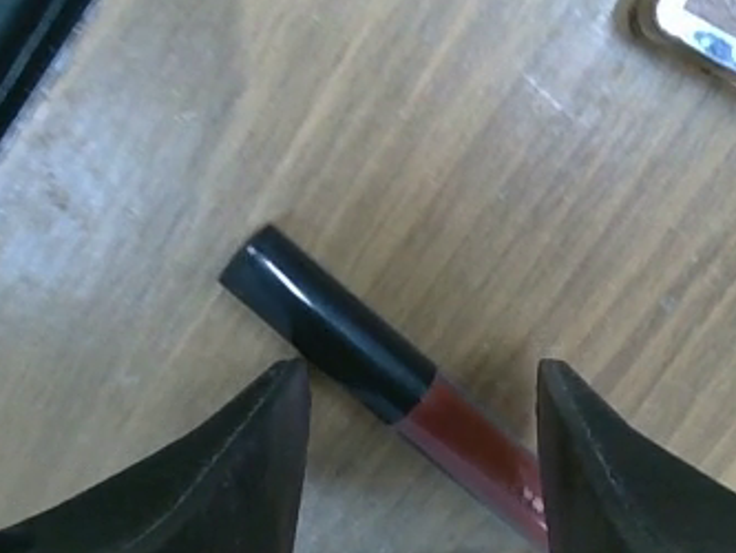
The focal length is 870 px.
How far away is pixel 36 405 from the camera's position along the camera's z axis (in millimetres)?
159

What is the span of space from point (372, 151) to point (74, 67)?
1.99 inches

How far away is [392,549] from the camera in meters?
0.165

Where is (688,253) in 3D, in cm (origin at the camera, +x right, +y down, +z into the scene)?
(5.8, -0.4, 15.3)

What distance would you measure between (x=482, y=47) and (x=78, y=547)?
102mm

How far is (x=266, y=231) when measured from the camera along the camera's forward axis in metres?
0.149

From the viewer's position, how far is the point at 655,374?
158 mm

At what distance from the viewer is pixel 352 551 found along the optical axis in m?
0.165

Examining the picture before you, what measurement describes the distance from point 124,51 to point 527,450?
0.099m

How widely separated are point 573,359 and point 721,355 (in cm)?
2.8

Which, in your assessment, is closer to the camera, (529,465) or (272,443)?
(272,443)

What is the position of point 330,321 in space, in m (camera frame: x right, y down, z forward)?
(-0.006, 0.008, 0.148)

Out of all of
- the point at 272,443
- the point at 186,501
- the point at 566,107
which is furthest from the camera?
the point at 566,107

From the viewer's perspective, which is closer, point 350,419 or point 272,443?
point 272,443

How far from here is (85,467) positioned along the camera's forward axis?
16.2cm

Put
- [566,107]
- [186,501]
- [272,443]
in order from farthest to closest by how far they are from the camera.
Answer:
[566,107] > [272,443] > [186,501]

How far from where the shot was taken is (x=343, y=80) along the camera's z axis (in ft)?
0.481

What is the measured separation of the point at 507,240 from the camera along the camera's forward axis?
0.152 m

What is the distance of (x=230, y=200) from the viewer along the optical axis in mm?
151

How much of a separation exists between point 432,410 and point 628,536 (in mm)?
78

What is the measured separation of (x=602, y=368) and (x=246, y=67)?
8.2 centimetres

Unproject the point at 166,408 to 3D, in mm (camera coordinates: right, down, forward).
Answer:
(-35, 23, 159)
